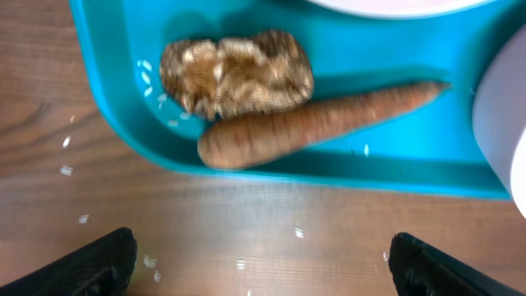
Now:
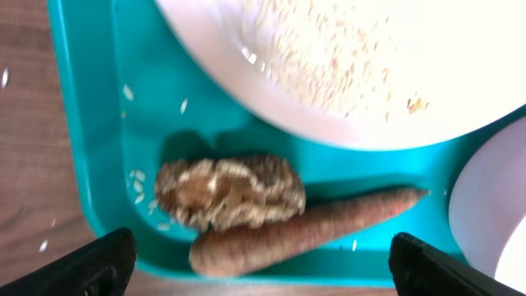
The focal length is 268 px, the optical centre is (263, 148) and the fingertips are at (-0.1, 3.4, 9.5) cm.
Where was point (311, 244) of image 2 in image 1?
[318, 134]
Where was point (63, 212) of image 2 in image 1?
[80, 107]
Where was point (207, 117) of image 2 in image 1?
out of view
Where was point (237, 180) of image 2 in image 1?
[242, 59]
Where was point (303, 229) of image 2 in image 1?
[310, 116]
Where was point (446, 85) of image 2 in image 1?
out of view
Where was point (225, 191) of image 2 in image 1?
[230, 73]
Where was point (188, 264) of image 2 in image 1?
[198, 157]
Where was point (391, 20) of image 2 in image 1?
out of view
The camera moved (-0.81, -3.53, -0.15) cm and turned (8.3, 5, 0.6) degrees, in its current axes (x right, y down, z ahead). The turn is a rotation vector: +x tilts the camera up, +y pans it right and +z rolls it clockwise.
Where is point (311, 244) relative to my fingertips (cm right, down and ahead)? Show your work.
Same point in image 1: (318, 134)
Lens distortion: small
With the camera's turn undone = (318, 134) rotated by (-8.3, -5, -0.6) degrees = (294, 172)
Shift in y = 172 - 244 = -72 px
Pixels from centre = 172 - 148 = 24 px
Depth = (focal length · move down - pixels from centre · move ahead) / shift = (268 · (-3.53) - 24 · (-0.15)) / (-72) = (-946.04 - (-3.6)) / (-72) = -942.44 / (-72) = 13.1 cm
Right of the camera = (x - centre x) · depth / focal length = (311 - 263) · 13.1 / 268 = 2.3 cm
Down from the camera = (y - centre y) · depth / focal length = (244 - 148) · 13.1 / 268 = 4.7 cm
From the fingertips = (right, down, depth) - fingertips = (2.3, 4.7, 13.1) - (-0.1, 3.4, 9.5) = (2.4, 1.3, 3.6) cm
Between the fingers? no
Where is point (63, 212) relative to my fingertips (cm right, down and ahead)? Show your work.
Same point in image 1: (80, 107)
Lens distortion: small
With the camera's turn undone = (80, 107) rotated by (-8.3, -5, -0.6) degrees = (46, 147)
Shift in y = 147 - 212 = -65 px
Pixels from centre = 147 - 148 = -1 px
Depth = (focal length · move down - pixels from centre · move ahead) / shift = (268 · (-3.53) - (-1) · (-0.15)) / (-65) = (-946.04 - 0.15) / (-65) = -946.19 / (-65) = 14.6 cm
Right of the camera ≈ -11.1 cm
Down from the camera ≈ 3.5 cm
From the fingertips = (right, down, depth) - fingertips = (-11.1, 3.5, 14.6) - (-0.1, 3.4, 9.5) = (-11.0, 0.1, 5.1) cm
Between the fingers? no
